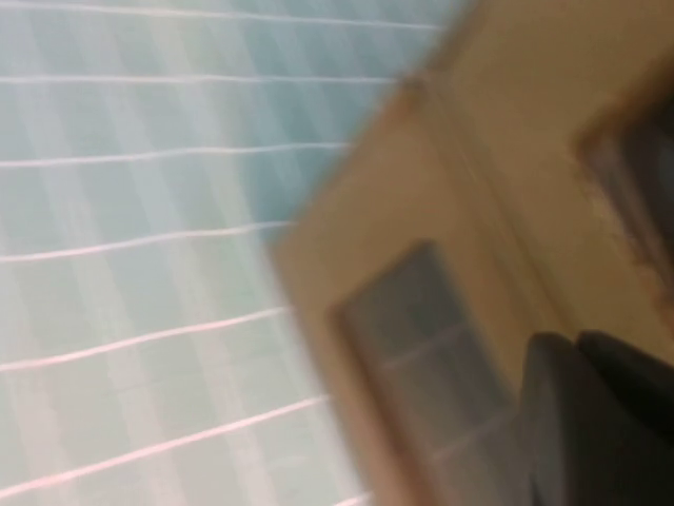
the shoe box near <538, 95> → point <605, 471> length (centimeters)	16
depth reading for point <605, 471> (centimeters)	6
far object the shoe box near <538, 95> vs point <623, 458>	shoe box near <538, 95>
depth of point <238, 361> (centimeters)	32
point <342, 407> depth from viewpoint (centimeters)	33
